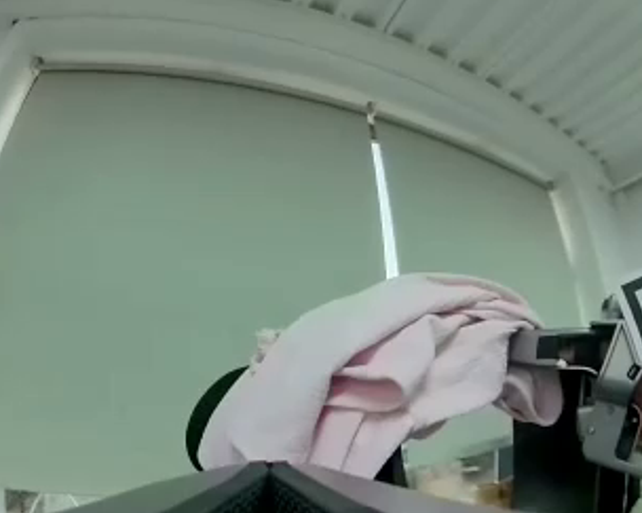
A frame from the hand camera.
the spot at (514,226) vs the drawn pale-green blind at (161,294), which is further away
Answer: It's the spot at (514,226).
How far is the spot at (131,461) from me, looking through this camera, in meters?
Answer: 0.773 m, roughly.
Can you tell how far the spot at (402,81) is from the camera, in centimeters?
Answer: It's 175.1 cm away.
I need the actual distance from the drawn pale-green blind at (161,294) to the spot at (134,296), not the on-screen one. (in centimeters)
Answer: They're about 9.7 cm apart.
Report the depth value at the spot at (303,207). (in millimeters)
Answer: Roughly 1389 mm.
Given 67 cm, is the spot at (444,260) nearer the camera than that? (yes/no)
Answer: No
